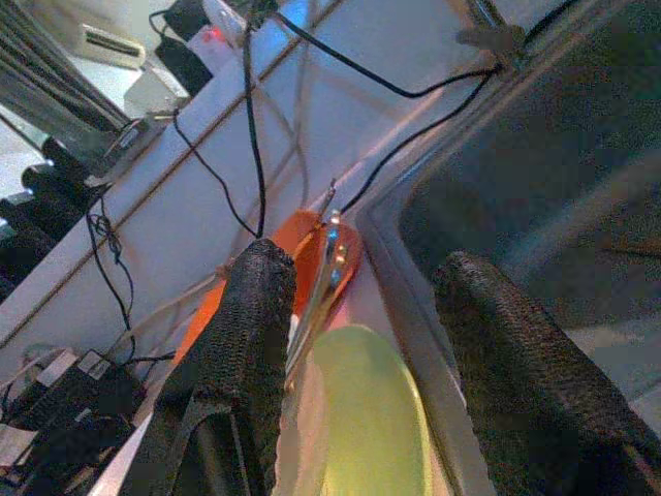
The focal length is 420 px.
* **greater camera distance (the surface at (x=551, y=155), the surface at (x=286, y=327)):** the surface at (x=551, y=155)
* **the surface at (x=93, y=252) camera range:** 0.532 metres
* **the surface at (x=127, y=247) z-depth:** 0.537 metres
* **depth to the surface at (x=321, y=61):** 0.467 metres
